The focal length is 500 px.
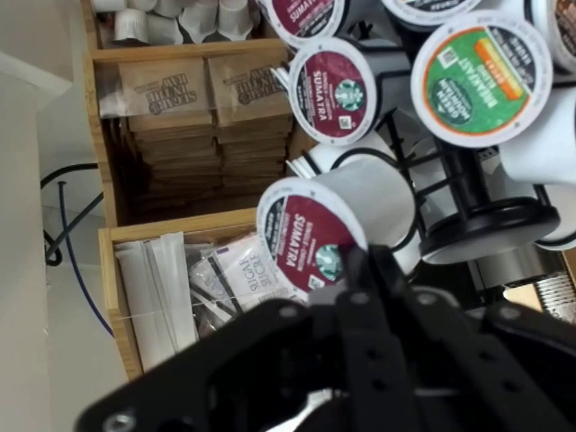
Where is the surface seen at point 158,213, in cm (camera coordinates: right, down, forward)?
(-13.0, -0.3, 50.1)

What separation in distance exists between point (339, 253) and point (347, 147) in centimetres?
9.3

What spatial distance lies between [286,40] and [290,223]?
0.14 meters

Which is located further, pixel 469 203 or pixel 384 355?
pixel 469 203

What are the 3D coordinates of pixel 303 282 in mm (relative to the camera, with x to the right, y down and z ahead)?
(6, 24, 185)

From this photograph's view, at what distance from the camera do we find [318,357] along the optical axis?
0.404 ft

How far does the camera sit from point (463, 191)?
0.770 ft

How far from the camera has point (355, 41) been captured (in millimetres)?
232

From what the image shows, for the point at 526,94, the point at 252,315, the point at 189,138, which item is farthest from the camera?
the point at 189,138

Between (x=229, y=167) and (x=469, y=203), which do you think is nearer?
(x=469, y=203)

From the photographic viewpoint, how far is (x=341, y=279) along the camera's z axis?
172 mm

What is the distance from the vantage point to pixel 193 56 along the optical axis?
380 mm

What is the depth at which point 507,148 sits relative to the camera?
0.22 metres

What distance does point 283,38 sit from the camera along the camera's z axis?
10.92 inches

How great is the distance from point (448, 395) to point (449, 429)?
0.01 m

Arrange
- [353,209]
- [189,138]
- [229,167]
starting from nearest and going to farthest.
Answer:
[353,209] → [189,138] → [229,167]

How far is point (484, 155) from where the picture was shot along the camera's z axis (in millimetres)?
237

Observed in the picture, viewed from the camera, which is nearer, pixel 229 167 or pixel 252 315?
pixel 252 315

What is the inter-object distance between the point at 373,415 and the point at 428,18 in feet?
0.62

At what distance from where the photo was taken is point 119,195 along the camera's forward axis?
1.341 feet

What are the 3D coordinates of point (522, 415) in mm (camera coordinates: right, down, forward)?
(37, 32, 81)

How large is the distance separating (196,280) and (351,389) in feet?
0.92
